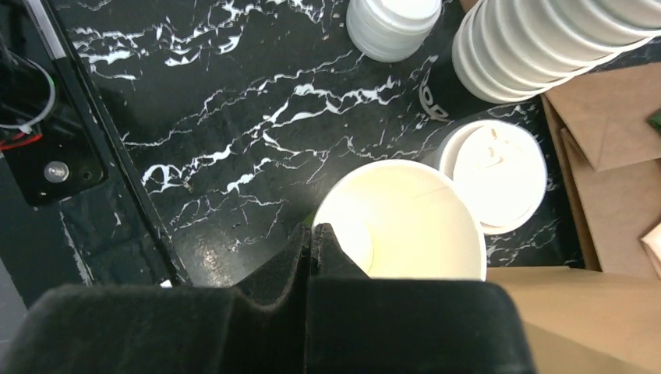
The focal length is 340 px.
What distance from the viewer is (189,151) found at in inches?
13.10

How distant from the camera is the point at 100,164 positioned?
0.318 m

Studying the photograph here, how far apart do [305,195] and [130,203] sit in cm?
16.8

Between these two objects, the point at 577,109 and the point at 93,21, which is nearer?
the point at 93,21

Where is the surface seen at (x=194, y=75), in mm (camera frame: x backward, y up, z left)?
(-339, 116, 138)

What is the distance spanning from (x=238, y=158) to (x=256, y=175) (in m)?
0.025

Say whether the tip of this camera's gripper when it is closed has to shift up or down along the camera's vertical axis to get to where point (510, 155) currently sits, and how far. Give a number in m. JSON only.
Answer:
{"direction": "up", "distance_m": 0.044}

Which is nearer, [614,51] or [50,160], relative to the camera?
[614,51]

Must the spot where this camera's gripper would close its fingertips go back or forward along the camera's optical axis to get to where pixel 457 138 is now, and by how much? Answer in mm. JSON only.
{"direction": "forward", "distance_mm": 107}

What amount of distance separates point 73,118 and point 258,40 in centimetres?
19.4

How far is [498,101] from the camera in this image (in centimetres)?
27.7

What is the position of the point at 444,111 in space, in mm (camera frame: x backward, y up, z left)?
(-342, 80, -115)

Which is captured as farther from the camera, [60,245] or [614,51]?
[60,245]

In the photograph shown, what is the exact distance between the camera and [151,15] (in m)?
0.338

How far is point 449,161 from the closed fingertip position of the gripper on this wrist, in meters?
0.145

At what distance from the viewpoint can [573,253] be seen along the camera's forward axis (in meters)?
0.390

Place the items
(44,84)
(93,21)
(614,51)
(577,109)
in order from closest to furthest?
(614,51) → (44,84) → (93,21) → (577,109)

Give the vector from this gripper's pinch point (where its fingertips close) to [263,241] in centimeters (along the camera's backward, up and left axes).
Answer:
(-18.8, -3.3, 5.9)

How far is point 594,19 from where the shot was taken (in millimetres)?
173

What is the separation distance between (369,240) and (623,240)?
0.326 meters

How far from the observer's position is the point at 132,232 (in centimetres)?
32.0

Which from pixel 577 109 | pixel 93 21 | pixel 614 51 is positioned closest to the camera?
pixel 614 51

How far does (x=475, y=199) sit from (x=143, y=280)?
30.3cm

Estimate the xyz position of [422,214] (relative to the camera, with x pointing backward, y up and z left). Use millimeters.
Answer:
(-180, -13, -49)

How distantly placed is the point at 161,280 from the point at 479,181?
0.970 ft

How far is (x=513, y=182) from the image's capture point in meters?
0.253

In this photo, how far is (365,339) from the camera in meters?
0.030
